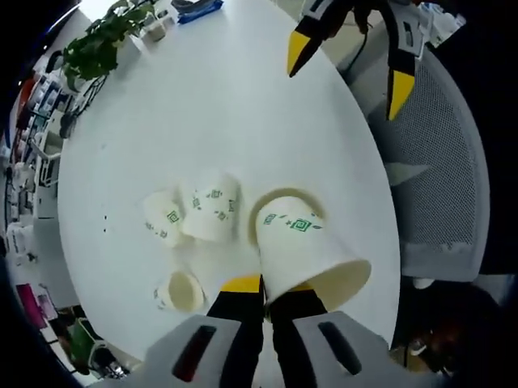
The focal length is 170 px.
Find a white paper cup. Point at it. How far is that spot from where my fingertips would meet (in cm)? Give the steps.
Where the fingertips would meet: at (259, 259), depth ≈ 12.4 cm
White paper cup: at (211, 205), depth ≈ 19.3 cm
Ahead = object depth − fingertip depth = 19.3 − 12.4 = 6.9 cm
Right of the fingertips ≈ -5.7 cm
Down from the fingertips ≈ -3.6 cm
Distance = √(ahead² + right² + down²) = √(6.9² + (-5.7)² + (-3.6)²) = 9.6 cm
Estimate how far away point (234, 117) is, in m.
0.265
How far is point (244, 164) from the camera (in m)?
0.256
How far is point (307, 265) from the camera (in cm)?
7.4
